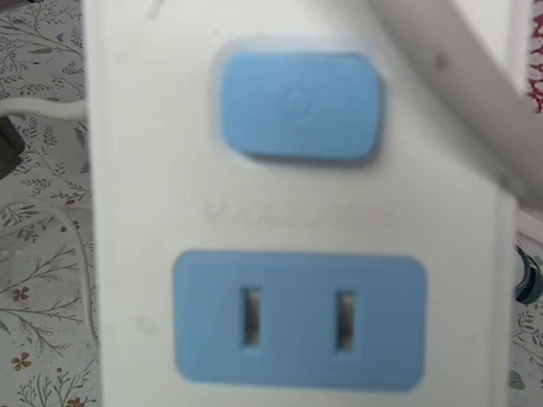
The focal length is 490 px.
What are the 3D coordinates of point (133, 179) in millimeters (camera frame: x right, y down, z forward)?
(-17, -3, 63)

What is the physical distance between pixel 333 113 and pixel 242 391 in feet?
0.11

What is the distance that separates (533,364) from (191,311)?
0.52 metres

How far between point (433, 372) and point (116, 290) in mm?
41

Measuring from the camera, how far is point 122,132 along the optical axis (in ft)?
0.20

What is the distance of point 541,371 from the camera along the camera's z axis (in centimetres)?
48.1

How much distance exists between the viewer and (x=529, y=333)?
510 mm

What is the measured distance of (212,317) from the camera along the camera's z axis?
0.209 ft

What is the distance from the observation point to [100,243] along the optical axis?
0.07 m

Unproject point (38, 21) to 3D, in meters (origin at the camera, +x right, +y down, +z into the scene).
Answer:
(-0.365, -0.271, 0.783)

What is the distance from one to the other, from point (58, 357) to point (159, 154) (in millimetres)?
418

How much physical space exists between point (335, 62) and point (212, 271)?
1.11 inches

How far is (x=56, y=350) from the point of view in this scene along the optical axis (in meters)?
0.43

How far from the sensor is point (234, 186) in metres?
0.06

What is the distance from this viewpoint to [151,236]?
0.06 m

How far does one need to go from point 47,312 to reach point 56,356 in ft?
0.14

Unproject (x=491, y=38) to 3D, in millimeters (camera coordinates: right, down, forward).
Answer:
(26, -18, 55)

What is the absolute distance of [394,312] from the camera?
61 mm
